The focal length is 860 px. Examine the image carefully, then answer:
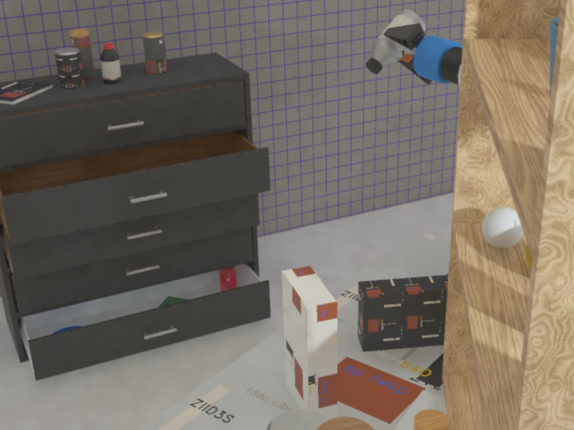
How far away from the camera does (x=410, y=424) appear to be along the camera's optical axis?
1.077 m

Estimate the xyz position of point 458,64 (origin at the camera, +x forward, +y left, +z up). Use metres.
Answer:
(1.445, -0.289, 0.253)

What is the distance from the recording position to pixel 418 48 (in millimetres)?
1502

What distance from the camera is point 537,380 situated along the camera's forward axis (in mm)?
533

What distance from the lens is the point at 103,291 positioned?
277.0cm

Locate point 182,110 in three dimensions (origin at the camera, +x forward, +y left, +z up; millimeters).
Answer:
(2650, 322, 320)

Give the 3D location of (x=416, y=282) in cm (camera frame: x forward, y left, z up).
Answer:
(121.7, -18.4, -9.6)

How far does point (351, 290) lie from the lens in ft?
4.558

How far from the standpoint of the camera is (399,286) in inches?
47.52

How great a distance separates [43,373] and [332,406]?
1.764 m

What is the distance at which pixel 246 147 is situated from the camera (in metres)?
2.765

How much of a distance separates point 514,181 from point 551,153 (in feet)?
0.404

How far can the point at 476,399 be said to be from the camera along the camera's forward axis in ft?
3.599

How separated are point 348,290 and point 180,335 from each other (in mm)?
1496

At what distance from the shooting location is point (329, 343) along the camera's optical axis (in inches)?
40.92

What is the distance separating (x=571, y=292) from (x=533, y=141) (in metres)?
0.186
